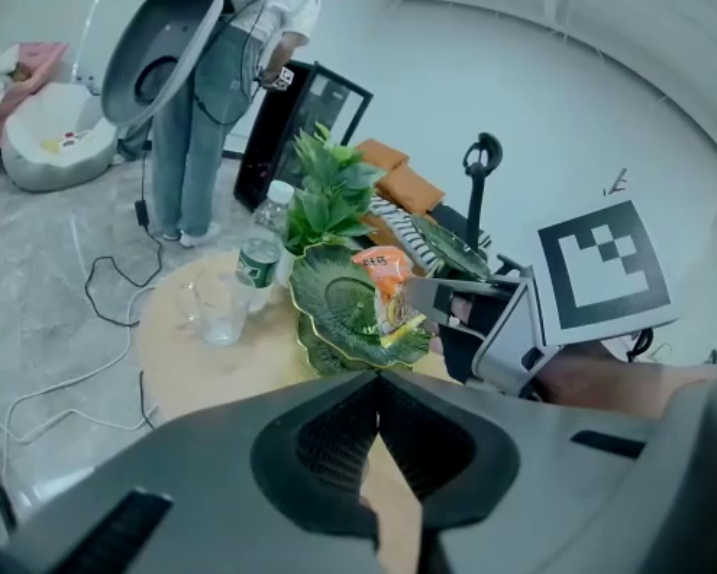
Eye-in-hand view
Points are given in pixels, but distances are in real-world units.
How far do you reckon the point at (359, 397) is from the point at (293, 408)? I'd say 0.032 m.
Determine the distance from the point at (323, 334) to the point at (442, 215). That's roughly 1.916 m.
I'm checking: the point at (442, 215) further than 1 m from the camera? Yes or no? yes
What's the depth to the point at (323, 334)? It's roughly 0.202 m from the lens.
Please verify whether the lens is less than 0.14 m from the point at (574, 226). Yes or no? yes
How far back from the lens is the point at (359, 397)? It's about 0.095 m away.
